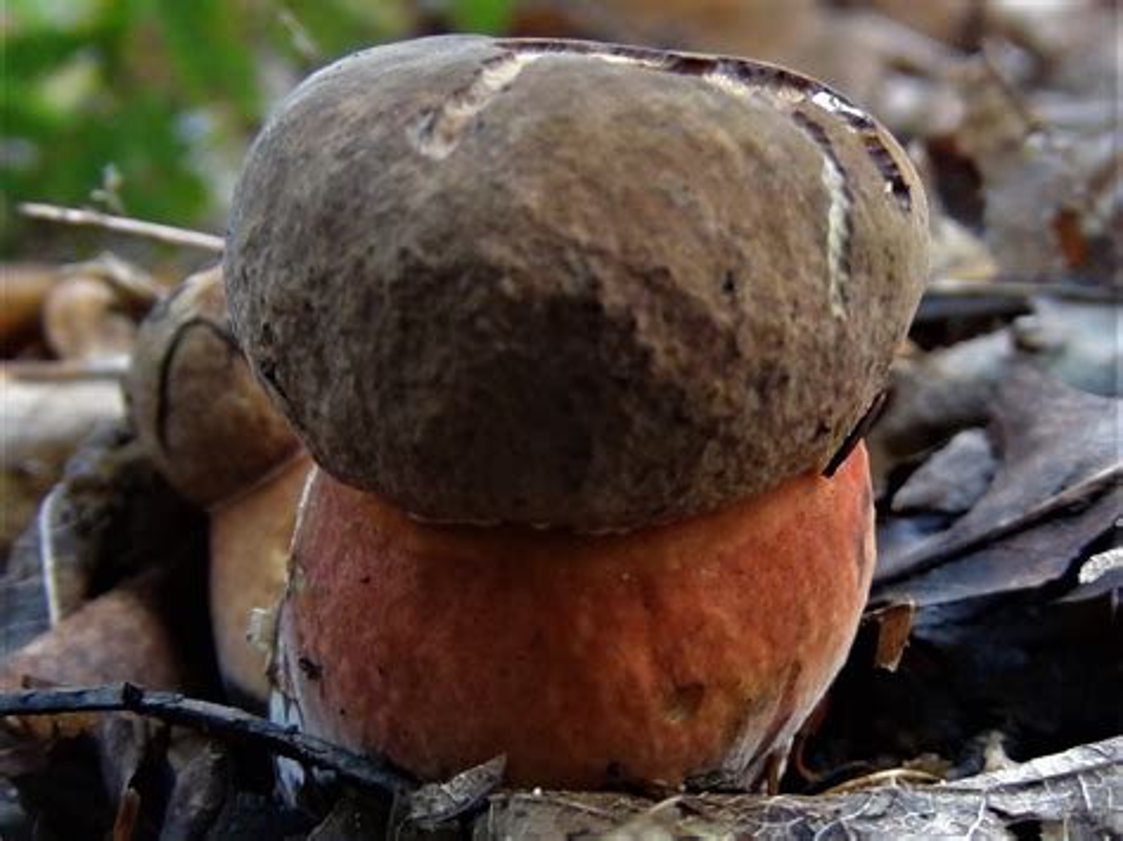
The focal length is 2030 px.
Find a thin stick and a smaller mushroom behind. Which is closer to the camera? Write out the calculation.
Thin stick: at (124, 226), depth ≈ 30.5 cm
Smaller mushroom behind: at (219, 463), depth ≈ 27.5 cm
Comparison: 27.5 < 30.5
Closer to the camera: smaller mushroom behind
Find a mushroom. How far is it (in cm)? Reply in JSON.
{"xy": [574, 399], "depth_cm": 20.2}
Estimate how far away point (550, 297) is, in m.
0.20
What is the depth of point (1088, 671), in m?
0.26
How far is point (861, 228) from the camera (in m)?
0.21
